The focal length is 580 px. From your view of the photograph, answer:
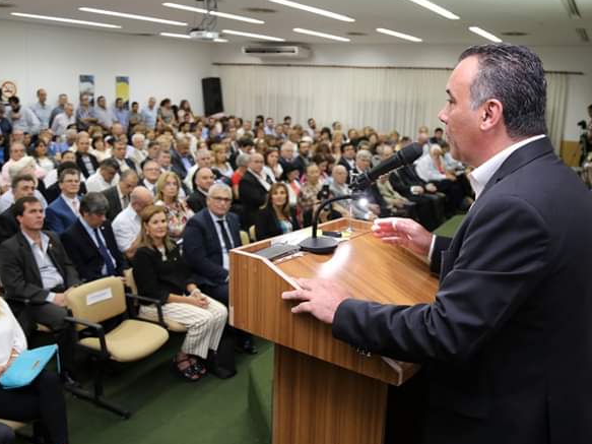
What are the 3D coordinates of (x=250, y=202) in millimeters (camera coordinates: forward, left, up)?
(6621, 522, 220)

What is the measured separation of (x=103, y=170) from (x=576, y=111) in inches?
465

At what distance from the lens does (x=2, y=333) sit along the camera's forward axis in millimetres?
2930

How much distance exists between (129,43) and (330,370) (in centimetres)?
1537

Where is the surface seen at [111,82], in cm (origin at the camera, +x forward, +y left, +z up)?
(1518, 485, 365)

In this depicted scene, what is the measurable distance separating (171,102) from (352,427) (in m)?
16.1

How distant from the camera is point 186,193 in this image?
7036 millimetres

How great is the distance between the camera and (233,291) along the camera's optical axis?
175 centimetres

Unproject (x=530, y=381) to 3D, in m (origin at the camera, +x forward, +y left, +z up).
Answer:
(1.17, -0.47, -0.32)

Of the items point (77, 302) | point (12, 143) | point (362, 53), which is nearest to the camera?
point (77, 302)

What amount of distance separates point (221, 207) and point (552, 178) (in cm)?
355

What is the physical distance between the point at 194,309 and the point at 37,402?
4.50 ft

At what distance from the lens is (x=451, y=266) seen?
1260mm

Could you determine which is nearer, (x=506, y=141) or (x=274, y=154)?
(x=506, y=141)

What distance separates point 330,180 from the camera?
7.86 meters

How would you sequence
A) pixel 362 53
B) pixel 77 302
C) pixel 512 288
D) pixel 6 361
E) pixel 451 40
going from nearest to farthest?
pixel 512 288
pixel 6 361
pixel 77 302
pixel 451 40
pixel 362 53

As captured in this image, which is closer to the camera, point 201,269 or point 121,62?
point 201,269

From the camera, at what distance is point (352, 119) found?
55.5 ft

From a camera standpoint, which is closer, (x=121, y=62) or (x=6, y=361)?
(x=6, y=361)

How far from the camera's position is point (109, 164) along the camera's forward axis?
658 cm

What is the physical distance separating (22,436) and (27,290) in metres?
1.03

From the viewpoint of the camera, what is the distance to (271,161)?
27.2 ft

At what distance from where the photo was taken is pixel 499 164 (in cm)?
121
